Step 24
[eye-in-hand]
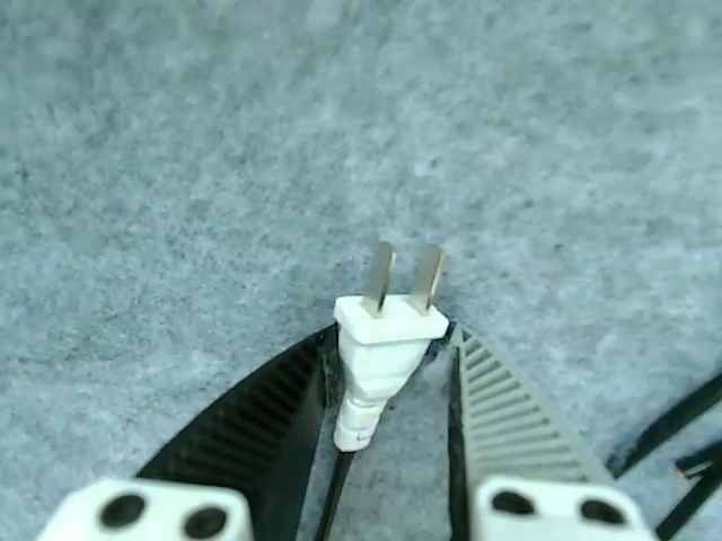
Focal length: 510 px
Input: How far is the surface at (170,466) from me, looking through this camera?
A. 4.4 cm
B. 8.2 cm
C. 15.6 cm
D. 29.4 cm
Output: B
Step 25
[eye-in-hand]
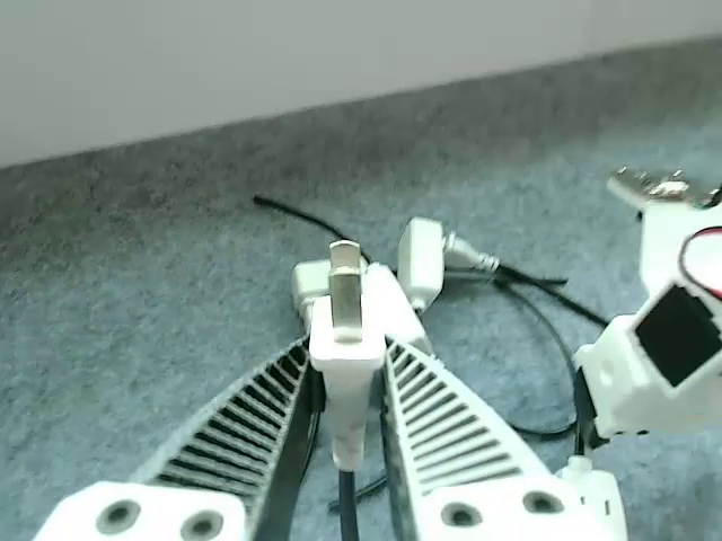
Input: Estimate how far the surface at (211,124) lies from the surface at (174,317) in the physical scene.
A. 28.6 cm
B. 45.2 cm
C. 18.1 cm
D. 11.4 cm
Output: C
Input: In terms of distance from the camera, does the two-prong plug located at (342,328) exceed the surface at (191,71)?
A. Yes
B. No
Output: B
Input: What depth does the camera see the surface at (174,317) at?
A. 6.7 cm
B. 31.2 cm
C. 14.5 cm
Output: B
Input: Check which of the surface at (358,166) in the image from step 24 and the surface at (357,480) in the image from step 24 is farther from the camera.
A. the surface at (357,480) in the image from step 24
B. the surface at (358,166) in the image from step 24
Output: A
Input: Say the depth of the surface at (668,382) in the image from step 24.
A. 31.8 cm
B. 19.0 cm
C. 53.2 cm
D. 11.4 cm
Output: D
